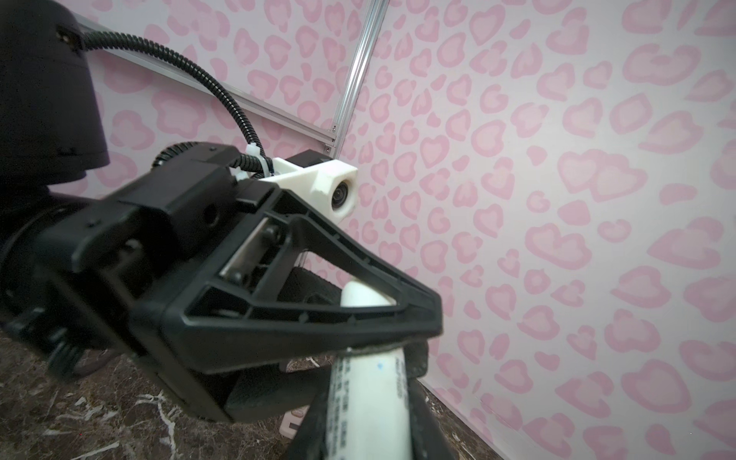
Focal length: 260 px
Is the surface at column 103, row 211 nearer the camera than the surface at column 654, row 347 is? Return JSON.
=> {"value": true}
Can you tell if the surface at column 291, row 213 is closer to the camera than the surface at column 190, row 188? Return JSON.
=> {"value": false}
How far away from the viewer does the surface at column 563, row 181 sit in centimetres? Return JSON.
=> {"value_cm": 47.3}
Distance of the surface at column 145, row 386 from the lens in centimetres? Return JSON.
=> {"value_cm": 35.5}
